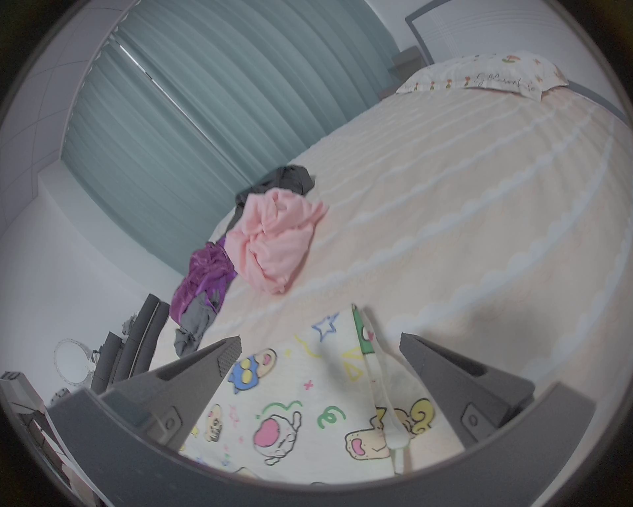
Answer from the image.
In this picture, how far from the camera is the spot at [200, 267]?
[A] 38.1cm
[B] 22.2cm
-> [A]
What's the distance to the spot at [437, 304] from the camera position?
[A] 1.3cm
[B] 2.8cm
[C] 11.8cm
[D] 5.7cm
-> [C]
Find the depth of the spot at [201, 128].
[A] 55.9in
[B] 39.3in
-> [B]
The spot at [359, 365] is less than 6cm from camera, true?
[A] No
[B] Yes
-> [A]
